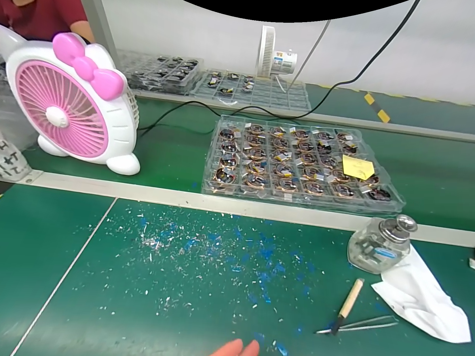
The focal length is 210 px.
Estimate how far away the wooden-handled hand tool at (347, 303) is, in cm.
32.3
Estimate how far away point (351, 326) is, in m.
0.30
